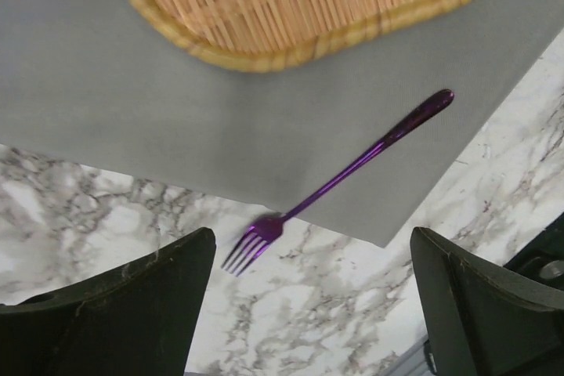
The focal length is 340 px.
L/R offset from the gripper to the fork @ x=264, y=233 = left: 46 mm
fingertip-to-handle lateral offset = right: 75 mm
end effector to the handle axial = 95 mm
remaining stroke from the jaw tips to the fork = 71 mm
